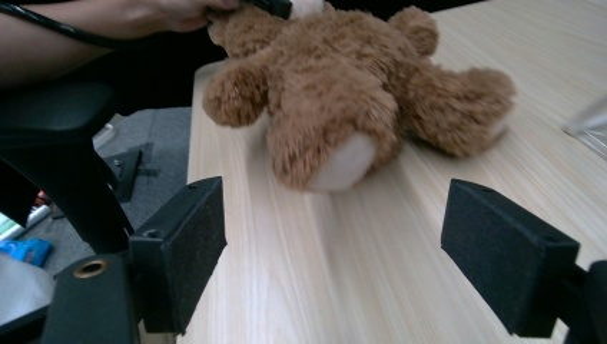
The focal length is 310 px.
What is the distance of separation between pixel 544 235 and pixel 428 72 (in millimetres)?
209

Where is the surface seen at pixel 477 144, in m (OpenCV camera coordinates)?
(0.136, -0.022, 0.242)

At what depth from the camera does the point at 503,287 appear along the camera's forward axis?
0.072m

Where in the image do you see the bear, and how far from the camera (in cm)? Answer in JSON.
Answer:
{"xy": [344, 79], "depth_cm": 20.5}

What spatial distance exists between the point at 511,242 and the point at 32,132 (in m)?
0.397

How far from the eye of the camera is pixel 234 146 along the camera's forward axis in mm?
331

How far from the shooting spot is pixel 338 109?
0.189 metres

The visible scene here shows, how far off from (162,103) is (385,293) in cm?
132.9

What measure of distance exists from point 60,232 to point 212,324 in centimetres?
129.4

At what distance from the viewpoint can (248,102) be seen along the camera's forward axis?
0.835 ft

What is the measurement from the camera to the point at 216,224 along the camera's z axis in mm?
93

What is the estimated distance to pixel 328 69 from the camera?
0.217m

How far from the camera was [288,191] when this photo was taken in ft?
0.915

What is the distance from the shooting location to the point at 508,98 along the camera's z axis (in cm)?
22.8

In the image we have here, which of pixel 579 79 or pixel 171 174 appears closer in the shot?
pixel 579 79

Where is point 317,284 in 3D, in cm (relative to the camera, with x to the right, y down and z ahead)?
(1.0, 7.8, 21.7)

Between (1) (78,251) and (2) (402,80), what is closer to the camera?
(2) (402,80)

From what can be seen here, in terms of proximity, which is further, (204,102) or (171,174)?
(171,174)
